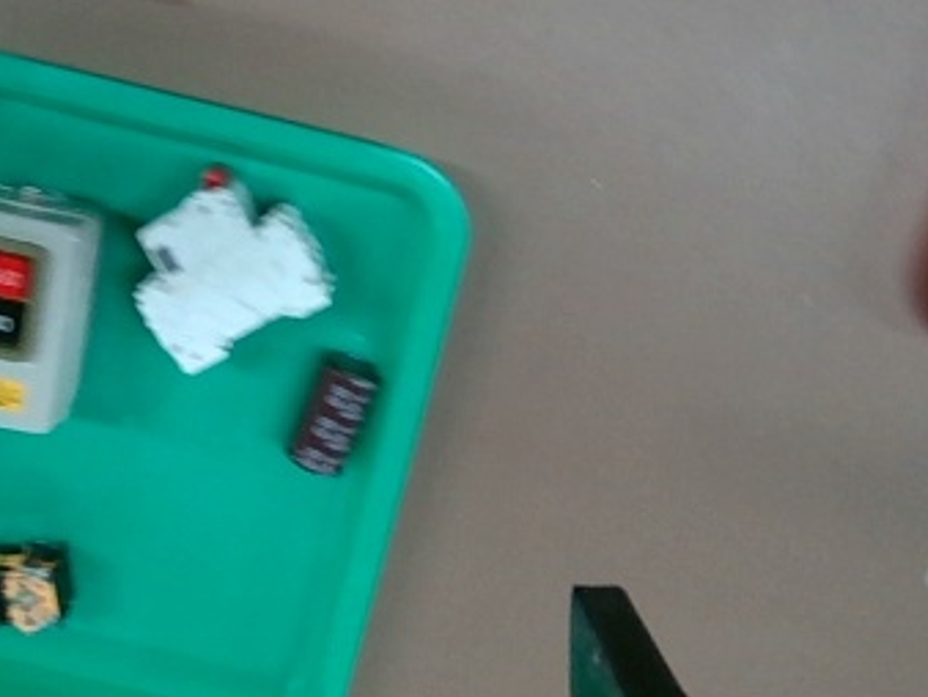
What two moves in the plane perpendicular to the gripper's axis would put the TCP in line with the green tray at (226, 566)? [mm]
You'd move 42 millimeters left and 149 millimeters down.
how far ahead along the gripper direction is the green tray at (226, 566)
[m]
0.357 meters more.
